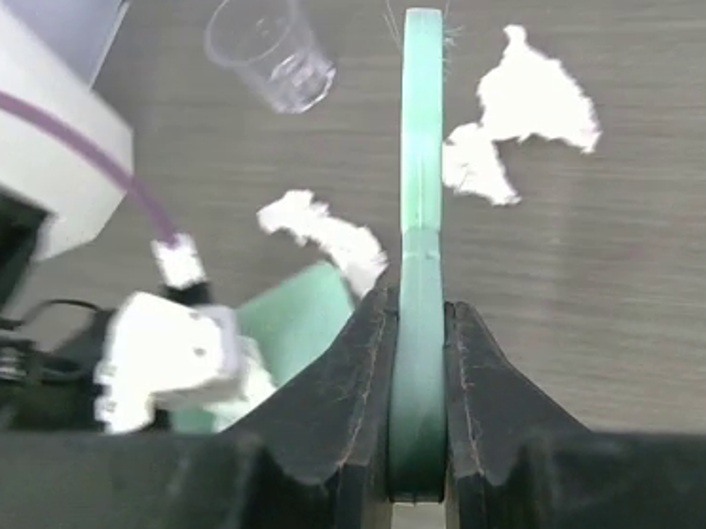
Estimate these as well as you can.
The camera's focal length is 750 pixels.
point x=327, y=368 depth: 10.5 cm
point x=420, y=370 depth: 11.4 cm
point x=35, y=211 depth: 33.6 cm
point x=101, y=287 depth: 69.2 cm
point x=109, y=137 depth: 70.4 cm
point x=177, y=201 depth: 69.1 cm
